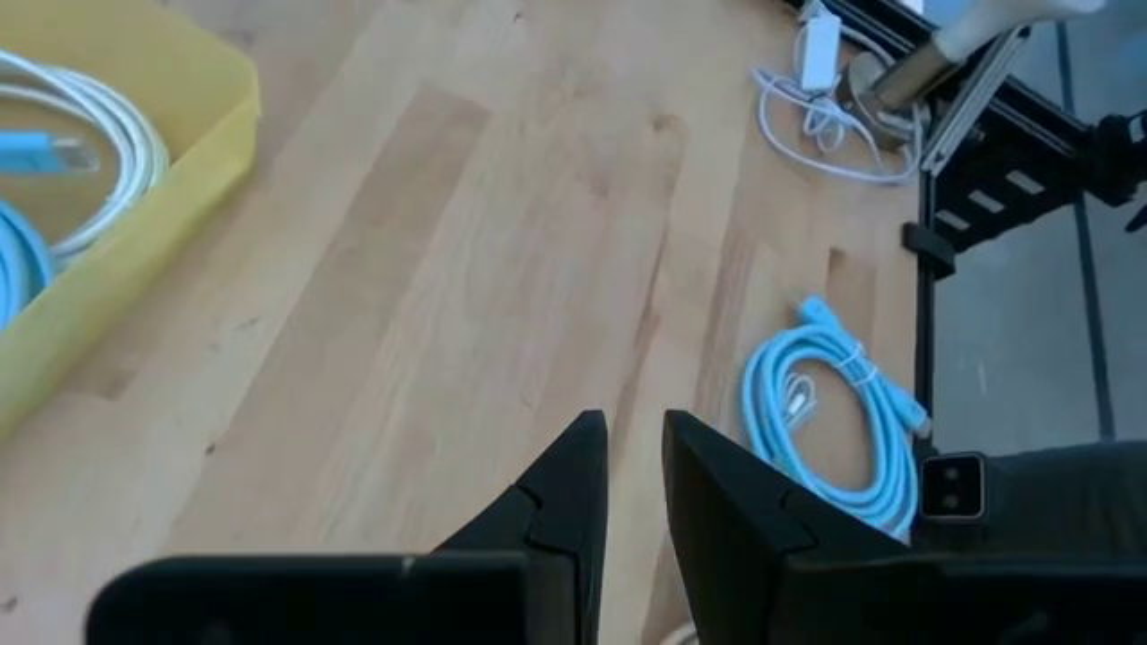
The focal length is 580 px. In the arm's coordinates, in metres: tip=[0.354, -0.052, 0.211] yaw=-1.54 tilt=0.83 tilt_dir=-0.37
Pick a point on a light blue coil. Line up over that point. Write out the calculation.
Light blue coil: at (837, 421)
Spot straight below the gripper: (438, 519)
Error right in the image ≈ 0.263 m
Error up in the image ≈ 0.071 m
Image right, in the arm's axes = (cos(yaw), sin(yaw)) = (cos(-1.54), sin(-1.54)) = (0.031, -1.000)
Image up, in the arm's axes = (-sin(yaw), cos(yaw)) = (1.000, 0.031)
Move = error right × image right + error up × image up = 0.263 × (0.031, -1.000) + 0.071 × (1.000, 0.031) = (0.079, -0.261) m
New position = tip + move = (0.354, -0.052) + (0.079, -0.261) = (0.433, -0.313) m
Distance to move = √(0.079² + (-0.261)²) = 0.273 m
Lined up already (within 0.02 m)? 0.273 ≥ 0.02, so no
